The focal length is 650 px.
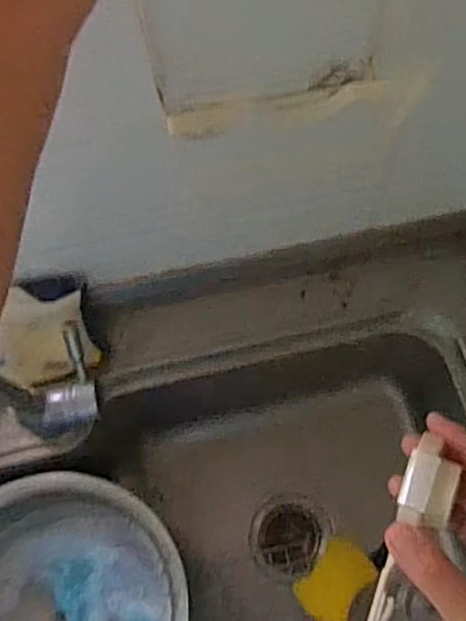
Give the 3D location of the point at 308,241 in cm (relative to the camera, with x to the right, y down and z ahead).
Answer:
(9.3, -8.5, 77.7)

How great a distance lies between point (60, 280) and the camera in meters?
0.71

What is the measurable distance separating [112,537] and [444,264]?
515mm

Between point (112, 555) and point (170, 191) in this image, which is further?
point (112, 555)

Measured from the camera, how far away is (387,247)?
763 millimetres

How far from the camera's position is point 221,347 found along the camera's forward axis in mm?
801

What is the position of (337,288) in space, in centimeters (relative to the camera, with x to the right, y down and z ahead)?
(13.1, -2.7, 78.9)

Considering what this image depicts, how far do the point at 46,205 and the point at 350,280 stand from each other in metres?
0.35

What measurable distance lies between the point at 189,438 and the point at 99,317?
247mm

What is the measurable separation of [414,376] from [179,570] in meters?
0.39

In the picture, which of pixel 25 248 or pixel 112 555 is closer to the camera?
pixel 25 248

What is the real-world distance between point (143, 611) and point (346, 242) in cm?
49.0

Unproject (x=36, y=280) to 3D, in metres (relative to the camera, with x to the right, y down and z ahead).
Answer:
(-0.195, -0.032, 0.689)

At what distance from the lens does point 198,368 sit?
80.3cm

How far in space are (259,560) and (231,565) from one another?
0.04 meters

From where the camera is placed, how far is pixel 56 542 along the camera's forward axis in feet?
2.73

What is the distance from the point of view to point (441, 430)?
378mm

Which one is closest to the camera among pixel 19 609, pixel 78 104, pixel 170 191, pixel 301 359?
pixel 78 104

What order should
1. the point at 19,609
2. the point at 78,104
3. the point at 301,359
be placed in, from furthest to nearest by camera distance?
the point at 301,359 > the point at 19,609 > the point at 78,104

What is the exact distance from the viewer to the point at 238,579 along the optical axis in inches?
34.34

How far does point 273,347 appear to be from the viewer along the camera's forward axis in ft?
2.67

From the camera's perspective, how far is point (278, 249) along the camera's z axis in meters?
0.78

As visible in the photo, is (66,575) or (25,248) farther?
(66,575)
